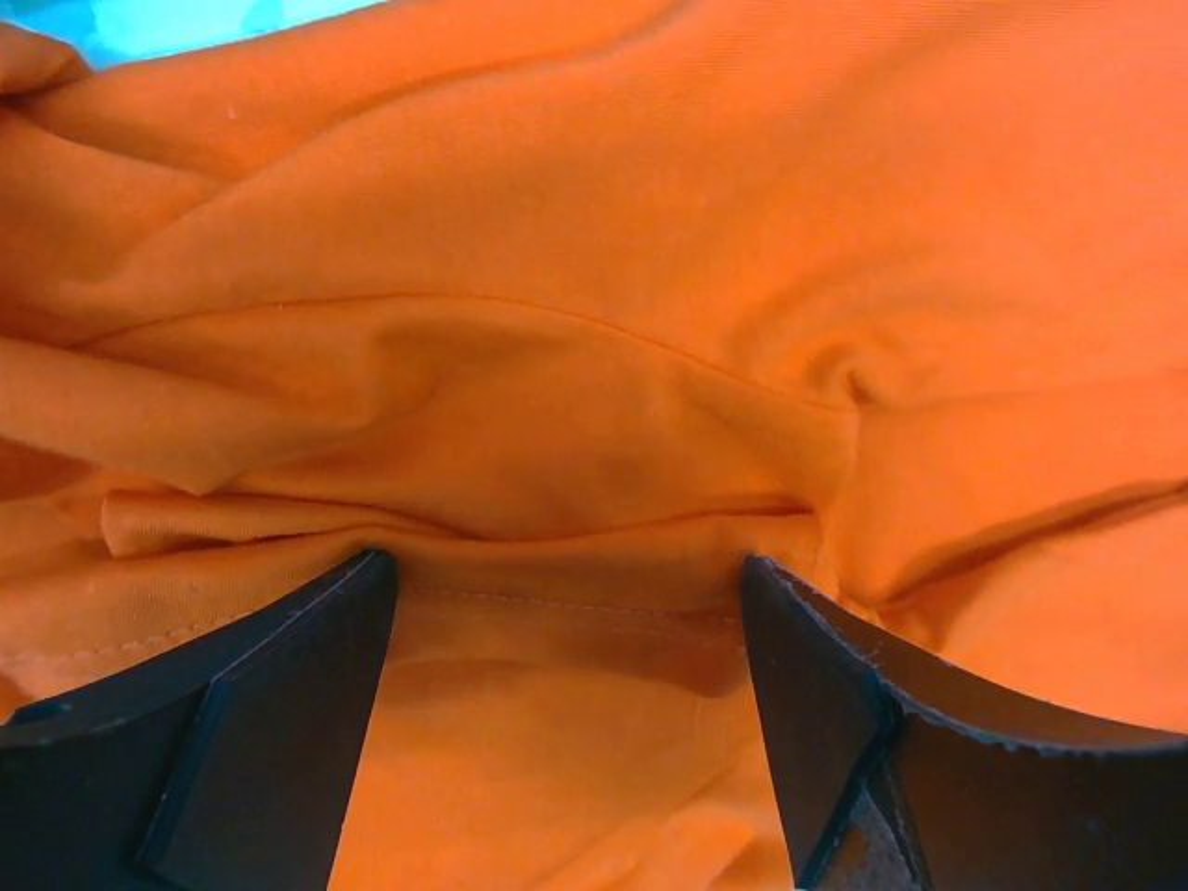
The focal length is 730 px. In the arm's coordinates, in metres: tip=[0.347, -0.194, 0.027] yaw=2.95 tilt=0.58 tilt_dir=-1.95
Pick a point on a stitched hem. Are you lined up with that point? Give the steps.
Stitched hem: pixel (557, 604)
Going straight down, the gripper lands at: (565, 566)
Gap right in the image ≈ -0.001 m
Gap up in the image ≈ -0.009 m
Image right, in the arm's axes = (cos(yaw), sin(yaw)) = (cos(2.95), sin(2.95)) = (-0.982, 0.190)
Image up, in the arm's axes = (-sin(yaw), cos(yaw)) = (-0.190, -0.982)
Move = gap right × image right + gap up × image up = -0.001 × (-0.982, 0.190) + (-0.009) × (-0.190, -0.982) = (0.003, 0.009) m
New position = tip + move = (0.347, -0.194) + (0.003, 0.009) = (0.350, -0.185) m
Length of the move = √(0.003² + 0.009²) = 0.009 m
Lined up (within 0.02 m)? 0.009 < 0.02, so yes
